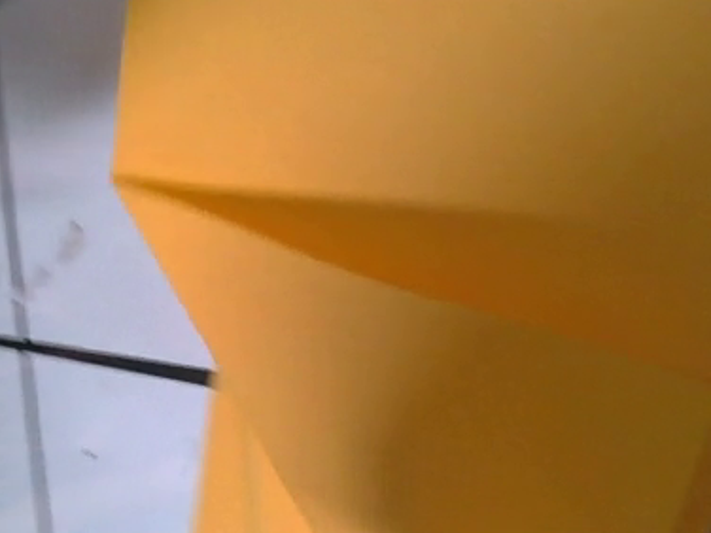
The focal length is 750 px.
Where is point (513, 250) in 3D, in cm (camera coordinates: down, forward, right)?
(-0.2, 10.9, 2.2)

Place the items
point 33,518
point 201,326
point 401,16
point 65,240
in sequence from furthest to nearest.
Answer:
point 33,518
point 65,240
point 201,326
point 401,16

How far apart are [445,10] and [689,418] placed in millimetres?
65

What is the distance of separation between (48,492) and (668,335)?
7.40 inches

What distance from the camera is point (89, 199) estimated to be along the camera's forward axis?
0.597ft

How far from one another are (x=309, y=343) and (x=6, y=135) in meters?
0.128

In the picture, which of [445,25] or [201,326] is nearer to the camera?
[445,25]

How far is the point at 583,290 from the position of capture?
4.06 inches

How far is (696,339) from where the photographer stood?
9.5 centimetres

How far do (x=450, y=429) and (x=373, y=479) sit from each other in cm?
2.0

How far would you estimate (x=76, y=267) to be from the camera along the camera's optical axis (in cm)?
18.9

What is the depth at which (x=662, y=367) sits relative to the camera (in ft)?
0.316

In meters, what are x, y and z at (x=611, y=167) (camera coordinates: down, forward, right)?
(-0.012, 0.100, 0.032)

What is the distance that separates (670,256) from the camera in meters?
0.096

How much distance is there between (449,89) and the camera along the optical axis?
0.114 meters

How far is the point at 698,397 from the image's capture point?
0.309 ft

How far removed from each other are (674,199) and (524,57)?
2.8 centimetres

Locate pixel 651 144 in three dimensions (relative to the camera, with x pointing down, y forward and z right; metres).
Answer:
(-0.014, 0.097, 0.036)

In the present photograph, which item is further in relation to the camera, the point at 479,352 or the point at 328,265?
the point at 328,265

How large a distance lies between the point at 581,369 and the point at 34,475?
18.3cm

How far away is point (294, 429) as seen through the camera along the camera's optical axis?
0.458ft

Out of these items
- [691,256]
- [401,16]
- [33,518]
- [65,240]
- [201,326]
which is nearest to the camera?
[691,256]

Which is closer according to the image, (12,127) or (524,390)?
(524,390)
